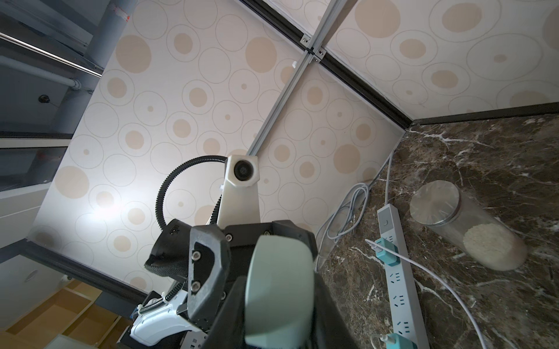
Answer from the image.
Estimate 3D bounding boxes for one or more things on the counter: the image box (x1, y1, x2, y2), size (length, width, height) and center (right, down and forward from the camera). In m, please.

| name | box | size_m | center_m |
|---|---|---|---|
| clear glass jar | [410, 180, 527, 271] | [0.064, 0.054, 0.156] | [0.290, 0.078, 0.299] |

